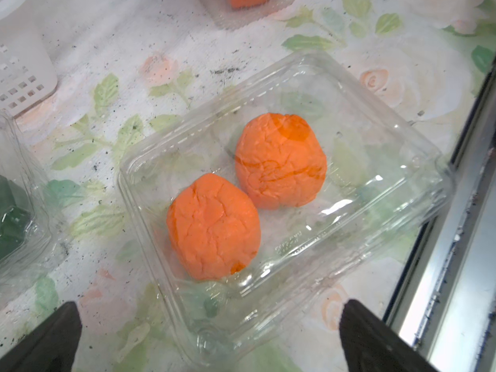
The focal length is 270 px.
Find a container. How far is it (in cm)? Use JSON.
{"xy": [389, 183], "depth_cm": 20.6}
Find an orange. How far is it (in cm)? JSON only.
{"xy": [212, 216], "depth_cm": 17.2}
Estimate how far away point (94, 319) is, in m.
0.19
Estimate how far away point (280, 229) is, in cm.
20.2
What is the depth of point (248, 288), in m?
0.19
